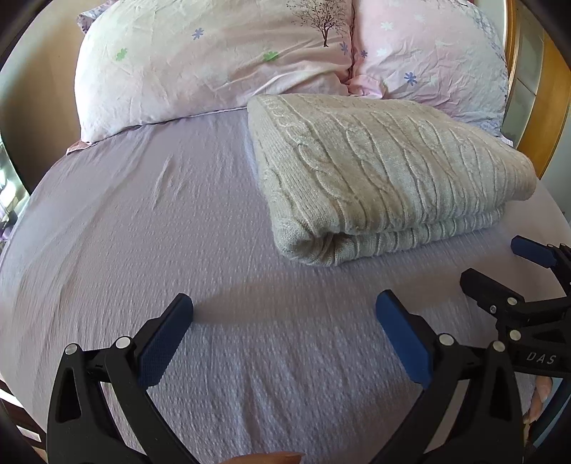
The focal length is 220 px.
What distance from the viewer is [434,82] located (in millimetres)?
253

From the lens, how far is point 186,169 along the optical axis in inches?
7.84

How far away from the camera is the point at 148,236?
0.15m

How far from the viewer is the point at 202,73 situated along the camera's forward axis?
0.778 feet

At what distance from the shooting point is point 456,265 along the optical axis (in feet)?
0.41

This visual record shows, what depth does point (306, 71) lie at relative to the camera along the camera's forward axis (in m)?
0.26

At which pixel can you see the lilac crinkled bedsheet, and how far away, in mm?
(142,232), 149 mm

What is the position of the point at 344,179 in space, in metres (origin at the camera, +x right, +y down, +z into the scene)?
(0.029, -0.026, 0.104)

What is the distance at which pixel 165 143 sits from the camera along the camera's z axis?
24.2 cm

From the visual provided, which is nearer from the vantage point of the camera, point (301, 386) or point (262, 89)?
point (301, 386)

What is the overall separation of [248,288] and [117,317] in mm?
92

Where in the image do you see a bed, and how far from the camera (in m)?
[178,232], 0.148 m

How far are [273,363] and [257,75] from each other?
33.6 centimetres

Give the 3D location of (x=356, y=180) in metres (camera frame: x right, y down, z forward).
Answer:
(0.036, -0.026, 0.104)

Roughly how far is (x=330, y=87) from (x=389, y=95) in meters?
0.12

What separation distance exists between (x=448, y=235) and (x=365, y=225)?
3.63 inches

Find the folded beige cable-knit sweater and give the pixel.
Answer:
[385,171]

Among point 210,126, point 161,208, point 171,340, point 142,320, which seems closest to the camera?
point 171,340

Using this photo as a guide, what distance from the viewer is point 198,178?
0.612 feet

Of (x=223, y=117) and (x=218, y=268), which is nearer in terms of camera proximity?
(x=218, y=268)

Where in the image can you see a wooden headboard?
[550, 106]
